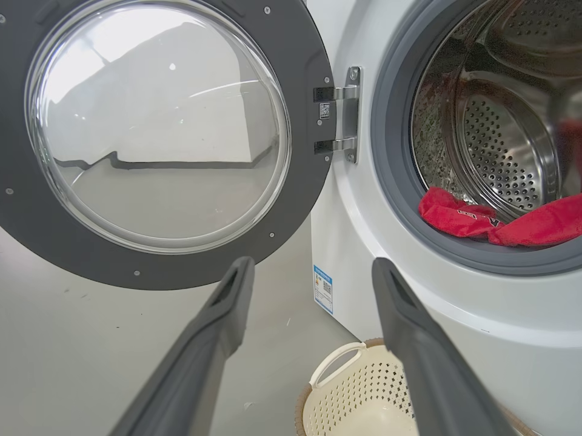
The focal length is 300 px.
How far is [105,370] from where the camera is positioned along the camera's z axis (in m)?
0.614

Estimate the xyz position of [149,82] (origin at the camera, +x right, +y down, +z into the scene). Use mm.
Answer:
(-155, -149, 326)

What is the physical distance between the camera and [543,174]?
540 mm

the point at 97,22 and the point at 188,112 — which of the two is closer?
the point at 97,22

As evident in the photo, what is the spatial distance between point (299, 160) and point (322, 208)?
0.500ft

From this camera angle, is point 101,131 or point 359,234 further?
point 359,234

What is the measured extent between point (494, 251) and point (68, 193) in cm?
49.3

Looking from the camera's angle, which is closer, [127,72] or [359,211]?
[127,72]

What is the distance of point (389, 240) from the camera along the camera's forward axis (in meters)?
0.462

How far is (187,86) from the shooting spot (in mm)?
342

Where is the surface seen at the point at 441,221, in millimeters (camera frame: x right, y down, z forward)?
(206, 4, 399)

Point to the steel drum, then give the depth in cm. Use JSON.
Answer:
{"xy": [509, 151], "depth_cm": 57.6}

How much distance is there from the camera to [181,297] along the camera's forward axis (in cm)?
78.2

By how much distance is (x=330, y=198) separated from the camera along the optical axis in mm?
530

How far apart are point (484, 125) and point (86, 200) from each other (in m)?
0.705

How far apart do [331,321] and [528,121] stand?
1.875 feet

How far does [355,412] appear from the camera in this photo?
1.557 ft

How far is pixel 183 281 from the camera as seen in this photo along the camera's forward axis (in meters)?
0.439
